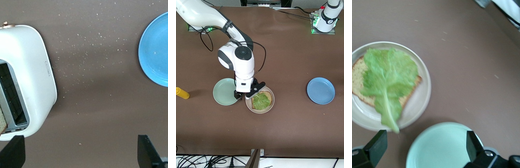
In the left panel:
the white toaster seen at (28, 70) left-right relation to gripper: left
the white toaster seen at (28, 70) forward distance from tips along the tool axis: 19.8 centimetres
